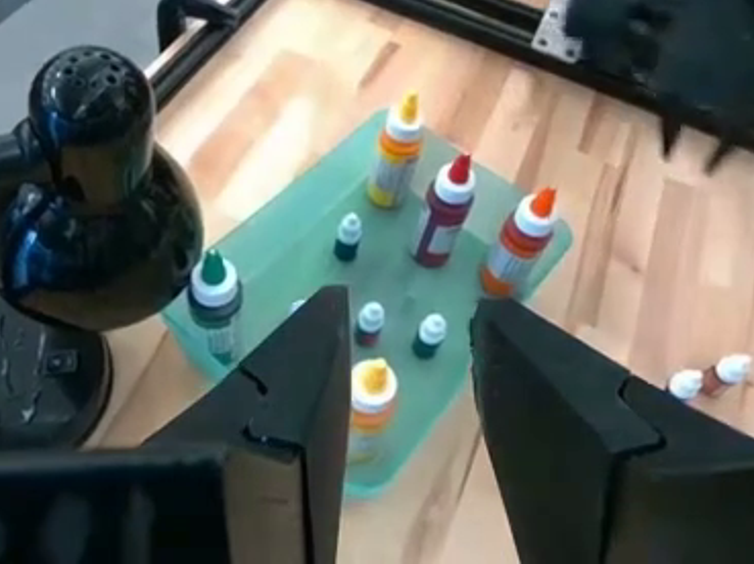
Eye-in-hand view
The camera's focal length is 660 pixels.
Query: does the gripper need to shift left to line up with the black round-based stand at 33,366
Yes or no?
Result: Yes
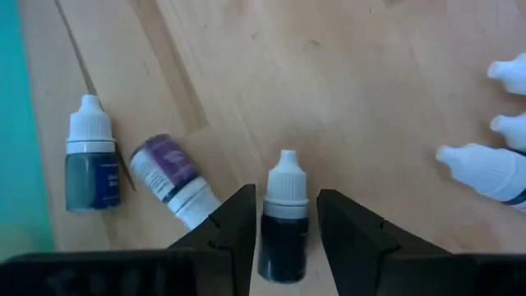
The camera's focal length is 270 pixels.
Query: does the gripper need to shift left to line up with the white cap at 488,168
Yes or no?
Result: No
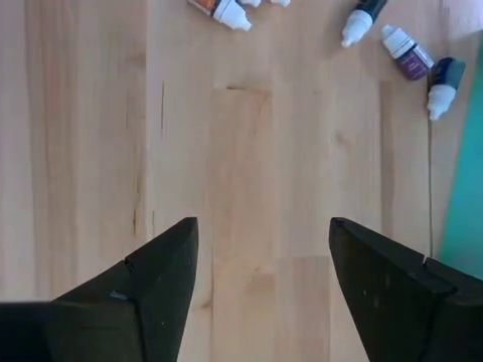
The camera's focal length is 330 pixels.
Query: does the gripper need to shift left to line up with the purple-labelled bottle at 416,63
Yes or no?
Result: No
